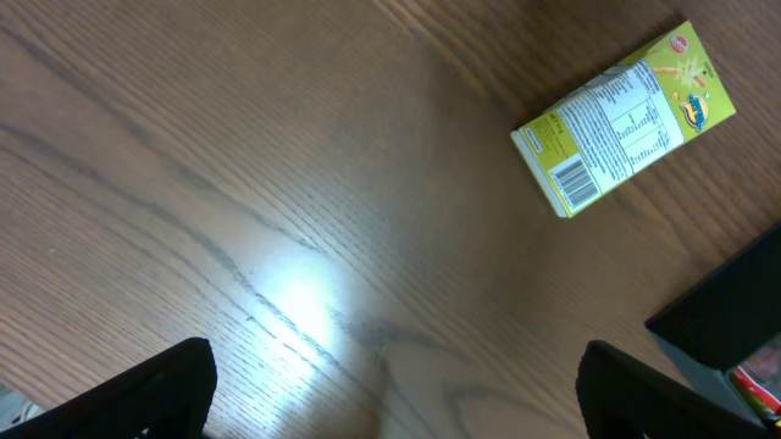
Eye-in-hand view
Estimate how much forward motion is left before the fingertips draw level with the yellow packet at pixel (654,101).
Looks like 8.9 inches.

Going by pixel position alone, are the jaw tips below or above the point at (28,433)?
The jaw tips appear above the point at (28,433) in the frame.

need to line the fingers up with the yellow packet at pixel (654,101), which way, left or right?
I'd say right.

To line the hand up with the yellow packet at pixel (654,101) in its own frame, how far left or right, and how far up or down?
Shift 7.5 inches to the right and 0.9 inches up.

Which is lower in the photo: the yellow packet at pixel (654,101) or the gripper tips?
In the photo, the gripper tips appear lower than the yellow packet at pixel (654,101).

